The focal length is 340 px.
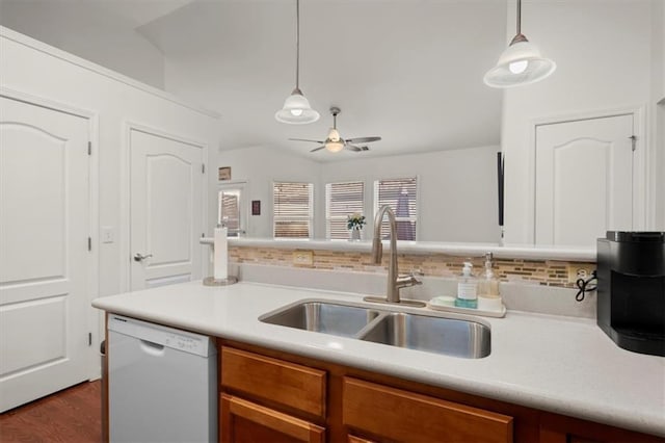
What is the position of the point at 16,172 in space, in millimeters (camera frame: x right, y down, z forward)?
(-1844, -288, 1981)

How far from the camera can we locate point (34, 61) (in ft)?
6.75

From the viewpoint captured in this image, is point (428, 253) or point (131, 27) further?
point (131, 27)

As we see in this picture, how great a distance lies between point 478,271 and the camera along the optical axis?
4.26 ft

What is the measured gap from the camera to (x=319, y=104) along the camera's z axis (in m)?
4.36

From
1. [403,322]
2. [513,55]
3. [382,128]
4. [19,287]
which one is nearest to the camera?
[403,322]

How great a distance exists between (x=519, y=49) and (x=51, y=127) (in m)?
2.72

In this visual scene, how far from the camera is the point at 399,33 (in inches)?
121

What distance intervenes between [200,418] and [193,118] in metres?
2.74

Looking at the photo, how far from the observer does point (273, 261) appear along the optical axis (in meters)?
1.75

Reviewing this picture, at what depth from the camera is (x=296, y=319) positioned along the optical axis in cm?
140

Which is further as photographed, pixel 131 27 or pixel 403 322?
pixel 131 27

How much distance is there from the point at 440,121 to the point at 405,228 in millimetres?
2110

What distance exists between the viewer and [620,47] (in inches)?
92.8

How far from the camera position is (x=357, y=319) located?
4.47 ft

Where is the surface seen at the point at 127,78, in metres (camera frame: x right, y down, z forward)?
(-1.55, -1.08, 2.57)

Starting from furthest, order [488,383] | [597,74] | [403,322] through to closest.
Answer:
1. [597,74]
2. [403,322]
3. [488,383]

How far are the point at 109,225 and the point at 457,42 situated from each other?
327cm

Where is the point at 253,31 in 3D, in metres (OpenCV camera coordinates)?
(-0.76, -1.81, 3.24)

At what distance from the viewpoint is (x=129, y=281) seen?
2.60 m

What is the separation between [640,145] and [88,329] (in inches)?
156

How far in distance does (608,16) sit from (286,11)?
2446 mm

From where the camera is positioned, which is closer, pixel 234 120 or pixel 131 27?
pixel 131 27
